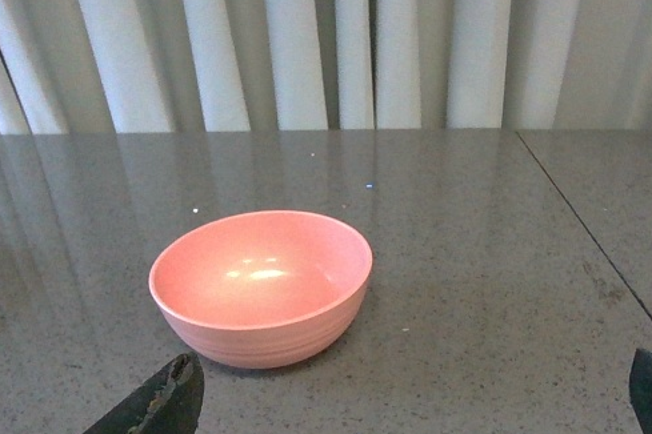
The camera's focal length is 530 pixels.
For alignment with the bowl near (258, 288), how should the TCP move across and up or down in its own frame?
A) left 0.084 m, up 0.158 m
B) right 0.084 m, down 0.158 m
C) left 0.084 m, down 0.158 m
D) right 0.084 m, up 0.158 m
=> C
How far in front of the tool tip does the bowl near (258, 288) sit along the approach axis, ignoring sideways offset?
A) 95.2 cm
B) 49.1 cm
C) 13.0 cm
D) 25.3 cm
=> D
